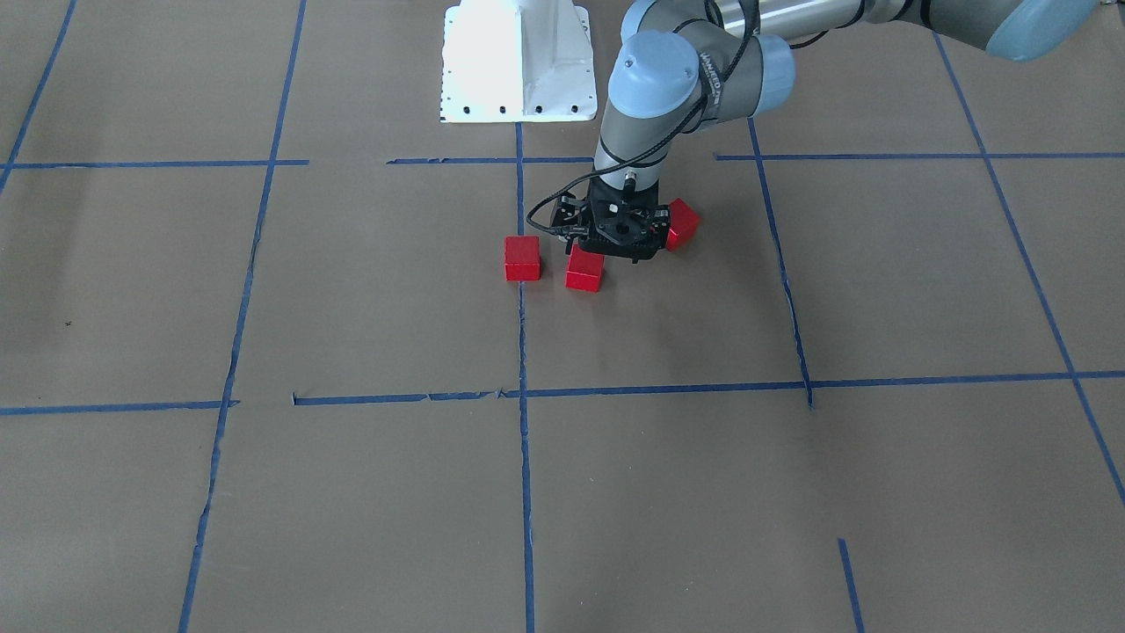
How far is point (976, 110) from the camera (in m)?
1.081
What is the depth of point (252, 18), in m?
1.093
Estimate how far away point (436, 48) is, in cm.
108.5
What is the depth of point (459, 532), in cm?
75.7
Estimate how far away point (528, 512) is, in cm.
77.3
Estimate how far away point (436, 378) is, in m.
0.838
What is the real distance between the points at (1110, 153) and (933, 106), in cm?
31.4
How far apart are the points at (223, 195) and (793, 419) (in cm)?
91.5
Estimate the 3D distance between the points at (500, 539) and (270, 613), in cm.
27.8
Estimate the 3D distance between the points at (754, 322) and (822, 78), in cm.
52.2
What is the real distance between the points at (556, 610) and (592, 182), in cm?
50.3
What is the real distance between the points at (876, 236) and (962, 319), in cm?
17.6
